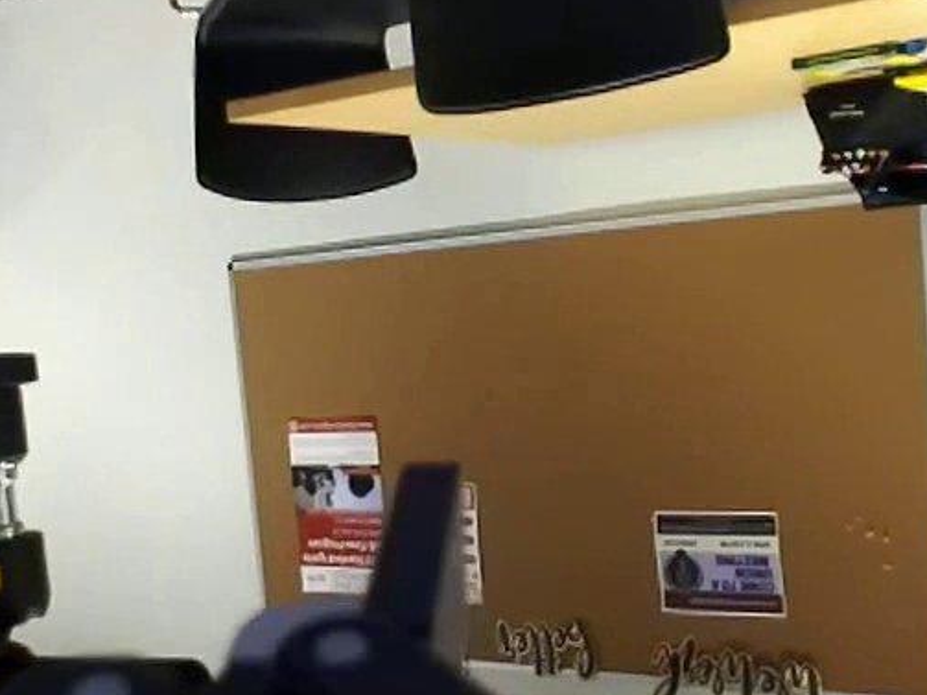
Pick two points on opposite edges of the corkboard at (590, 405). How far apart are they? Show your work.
True size ≈ 97.7 cm
Endpoints: (576, 234), (613, 669)
Size in the image = √((613 - 576)² + (669 - 234)²) = 437 px
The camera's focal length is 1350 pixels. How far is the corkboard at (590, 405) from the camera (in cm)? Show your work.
Distance from the camera = focal length · true size / size in the image = 1350 · 97.7 / 437 = 301.8 cm
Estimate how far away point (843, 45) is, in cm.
185.7
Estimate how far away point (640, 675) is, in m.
2.996
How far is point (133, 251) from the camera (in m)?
3.730
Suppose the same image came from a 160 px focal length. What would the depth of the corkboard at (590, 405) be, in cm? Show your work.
Distance from the camera = focal length · true size / size in the image = 160 · 97.7 / 437 = 35.8 cm
